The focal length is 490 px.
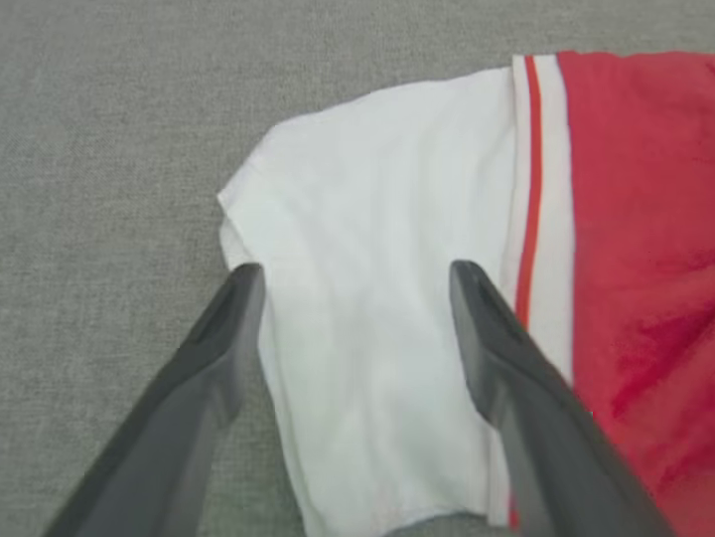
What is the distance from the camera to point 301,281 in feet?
0.47

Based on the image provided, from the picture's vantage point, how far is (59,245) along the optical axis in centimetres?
15.5

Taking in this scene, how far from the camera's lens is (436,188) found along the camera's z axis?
15.5 centimetres

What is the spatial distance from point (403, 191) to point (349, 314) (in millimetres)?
43

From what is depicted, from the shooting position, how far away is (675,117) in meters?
0.16

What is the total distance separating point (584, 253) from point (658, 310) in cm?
2.4

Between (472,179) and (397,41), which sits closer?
(472,179)

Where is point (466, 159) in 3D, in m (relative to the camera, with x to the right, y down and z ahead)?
(0.036, -0.036, 0.161)

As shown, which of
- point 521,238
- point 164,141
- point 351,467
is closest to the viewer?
point 351,467

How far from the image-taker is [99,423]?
0.13 meters

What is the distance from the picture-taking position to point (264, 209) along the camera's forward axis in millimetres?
151

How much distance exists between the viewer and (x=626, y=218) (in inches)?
5.82

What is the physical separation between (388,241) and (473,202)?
0.03 meters

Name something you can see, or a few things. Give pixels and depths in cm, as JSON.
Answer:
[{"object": "white sleeve", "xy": [377, 232], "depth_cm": 15.2}]

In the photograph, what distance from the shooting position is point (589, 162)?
0.16m

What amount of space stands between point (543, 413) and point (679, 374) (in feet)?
0.23

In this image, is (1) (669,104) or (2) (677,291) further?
(1) (669,104)

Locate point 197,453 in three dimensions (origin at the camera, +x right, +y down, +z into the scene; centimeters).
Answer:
(-2.3, 2.7, 7.1)
